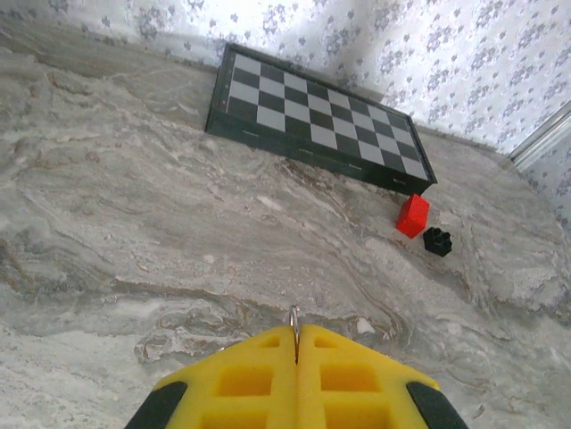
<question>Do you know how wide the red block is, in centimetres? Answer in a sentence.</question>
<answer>Measured across, the red block comes to 4.5 centimeters.</answer>
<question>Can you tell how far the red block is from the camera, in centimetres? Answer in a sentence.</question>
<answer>The red block is at a depth of 48.4 centimeters.</answer>
